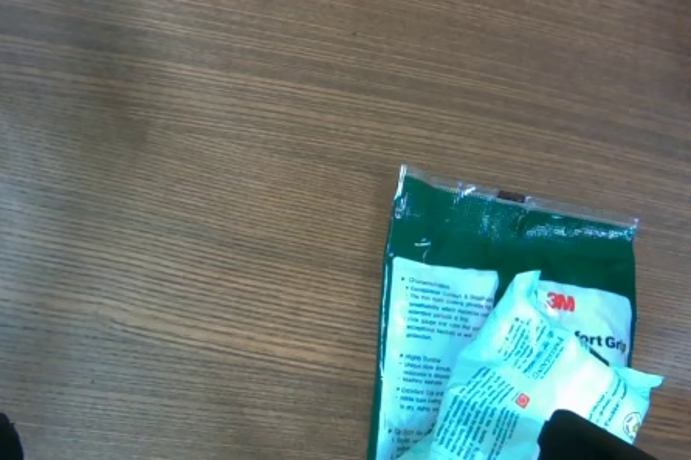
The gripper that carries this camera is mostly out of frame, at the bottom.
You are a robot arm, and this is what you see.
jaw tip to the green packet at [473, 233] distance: 18.7 centimeters
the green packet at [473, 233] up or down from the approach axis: down
